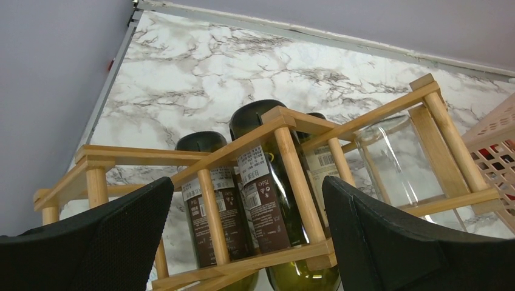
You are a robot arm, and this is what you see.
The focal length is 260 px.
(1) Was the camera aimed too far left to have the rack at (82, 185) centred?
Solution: No
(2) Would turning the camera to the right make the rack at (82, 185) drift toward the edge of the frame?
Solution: Yes
